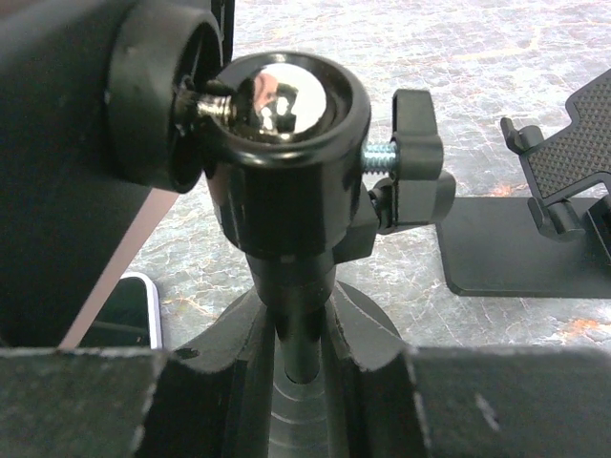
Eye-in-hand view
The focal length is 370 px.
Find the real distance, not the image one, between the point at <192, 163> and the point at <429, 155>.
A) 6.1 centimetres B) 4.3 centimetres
B
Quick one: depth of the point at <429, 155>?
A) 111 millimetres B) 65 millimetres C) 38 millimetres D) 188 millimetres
B
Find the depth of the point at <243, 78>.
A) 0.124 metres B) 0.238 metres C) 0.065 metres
C
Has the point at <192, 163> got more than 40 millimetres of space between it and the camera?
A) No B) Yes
B
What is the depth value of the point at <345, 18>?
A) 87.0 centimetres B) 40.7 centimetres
B
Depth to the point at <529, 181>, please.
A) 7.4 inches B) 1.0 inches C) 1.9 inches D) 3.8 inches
A
